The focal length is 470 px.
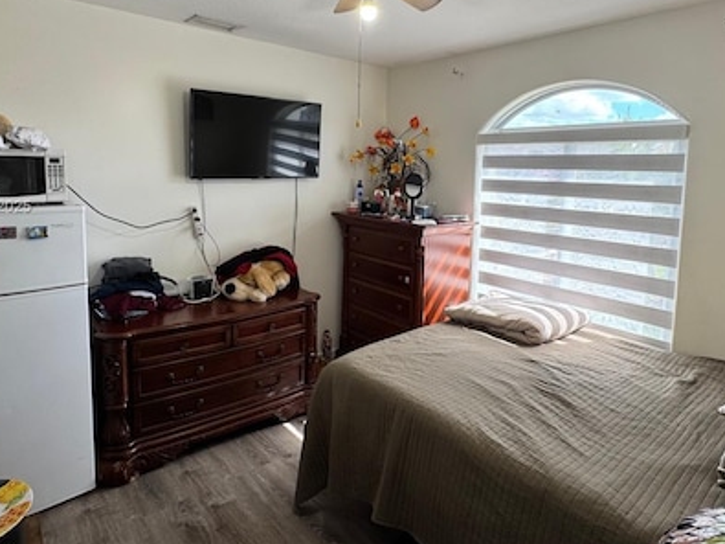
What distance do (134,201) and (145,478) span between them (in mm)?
1528

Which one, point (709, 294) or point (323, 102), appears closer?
point (709, 294)

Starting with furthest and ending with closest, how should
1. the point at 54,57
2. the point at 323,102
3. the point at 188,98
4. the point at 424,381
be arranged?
the point at 323,102
the point at 188,98
the point at 54,57
the point at 424,381

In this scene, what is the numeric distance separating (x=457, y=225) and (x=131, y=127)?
2168mm

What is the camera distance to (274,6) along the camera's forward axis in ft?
7.82

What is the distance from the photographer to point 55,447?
92.2 inches

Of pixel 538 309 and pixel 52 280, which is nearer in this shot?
pixel 52 280

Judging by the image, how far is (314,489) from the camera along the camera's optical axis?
2.34m

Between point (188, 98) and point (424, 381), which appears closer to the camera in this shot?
point (424, 381)

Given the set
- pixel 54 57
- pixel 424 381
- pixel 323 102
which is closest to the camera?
pixel 424 381

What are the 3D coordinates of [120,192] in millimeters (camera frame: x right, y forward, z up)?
(-1445, 2833, 504)

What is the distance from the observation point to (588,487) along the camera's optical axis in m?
1.46

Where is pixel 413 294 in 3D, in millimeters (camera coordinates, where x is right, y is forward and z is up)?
(352, 3175, -125)

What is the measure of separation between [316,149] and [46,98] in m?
1.69

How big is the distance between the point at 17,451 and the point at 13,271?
794 millimetres

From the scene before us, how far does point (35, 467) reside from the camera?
230cm

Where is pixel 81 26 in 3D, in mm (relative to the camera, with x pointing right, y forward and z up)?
(-1556, 2503, 1375)

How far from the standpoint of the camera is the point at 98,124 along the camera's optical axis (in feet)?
8.76

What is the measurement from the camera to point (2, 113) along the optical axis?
2.41 metres

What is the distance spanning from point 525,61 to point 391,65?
1.26 meters

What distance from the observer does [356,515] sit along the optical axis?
238 centimetres

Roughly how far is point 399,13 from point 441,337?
1.79m

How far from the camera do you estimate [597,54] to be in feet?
8.24
